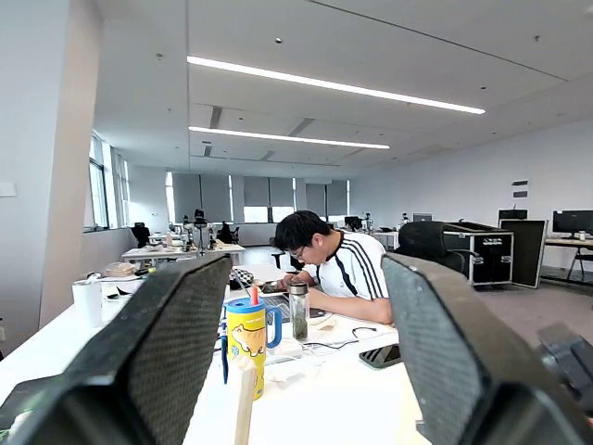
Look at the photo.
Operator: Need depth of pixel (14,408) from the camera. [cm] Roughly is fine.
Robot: That's 59 centimeters.
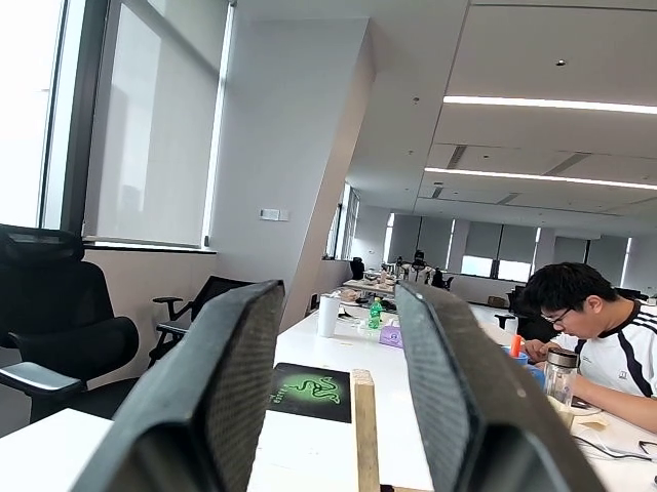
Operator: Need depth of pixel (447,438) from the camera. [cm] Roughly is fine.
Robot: That's 6 centimeters.
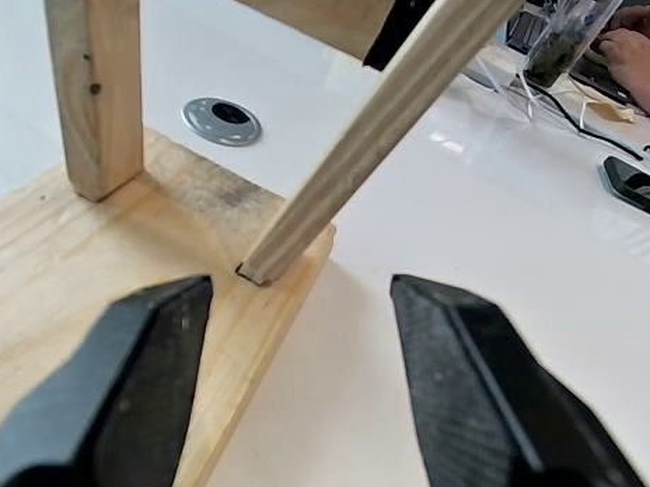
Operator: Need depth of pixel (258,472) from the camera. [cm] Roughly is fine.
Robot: That's 16 centimeters.
